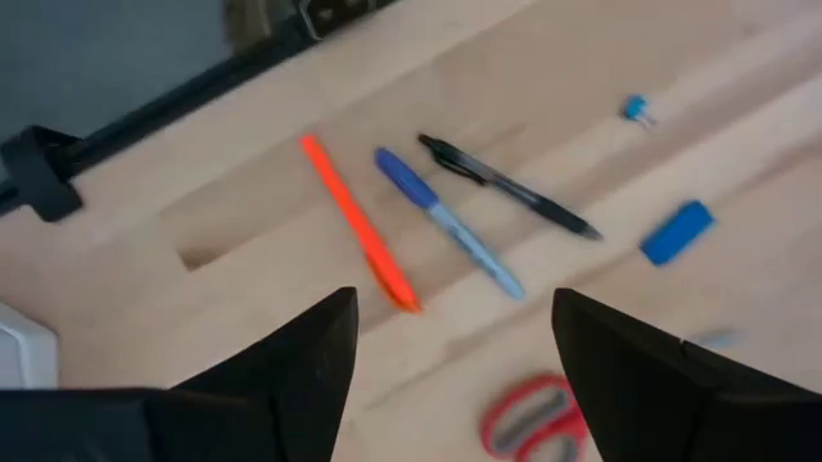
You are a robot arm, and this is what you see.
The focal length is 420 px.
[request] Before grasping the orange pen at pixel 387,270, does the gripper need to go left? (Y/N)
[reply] Y
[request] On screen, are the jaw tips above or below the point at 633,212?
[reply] below
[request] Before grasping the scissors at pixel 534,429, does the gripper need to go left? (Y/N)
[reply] N
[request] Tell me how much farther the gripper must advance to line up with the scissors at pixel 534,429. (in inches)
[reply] 5.0 inches
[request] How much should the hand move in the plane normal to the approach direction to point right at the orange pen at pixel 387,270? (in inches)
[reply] left: 1.1 inches, then down: 2.6 inches
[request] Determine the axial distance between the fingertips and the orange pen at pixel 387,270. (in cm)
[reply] 15.6 centimetres
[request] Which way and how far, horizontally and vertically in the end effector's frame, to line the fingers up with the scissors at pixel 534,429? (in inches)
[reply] right: 3.0 inches, then down: 6.9 inches
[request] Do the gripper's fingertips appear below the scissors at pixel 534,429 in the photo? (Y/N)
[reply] N
